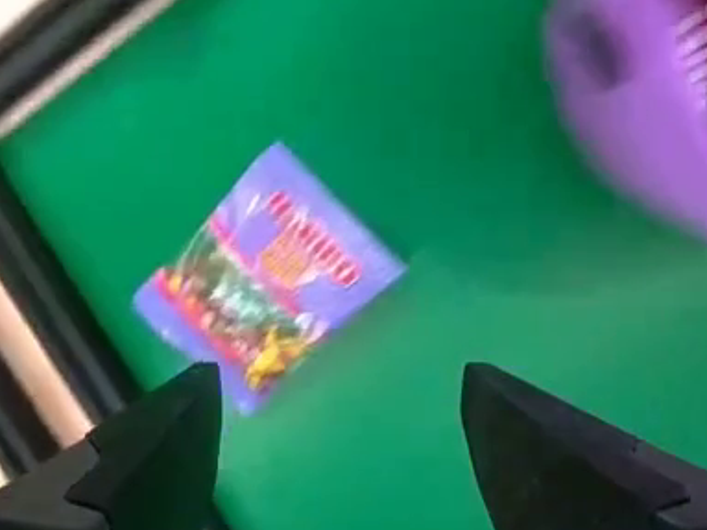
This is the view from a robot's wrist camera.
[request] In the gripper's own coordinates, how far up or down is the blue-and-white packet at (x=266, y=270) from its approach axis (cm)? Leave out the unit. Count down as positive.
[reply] 2.1
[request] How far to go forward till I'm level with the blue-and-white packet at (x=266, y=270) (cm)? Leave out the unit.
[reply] 13.6
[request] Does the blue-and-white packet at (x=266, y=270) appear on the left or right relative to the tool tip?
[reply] left
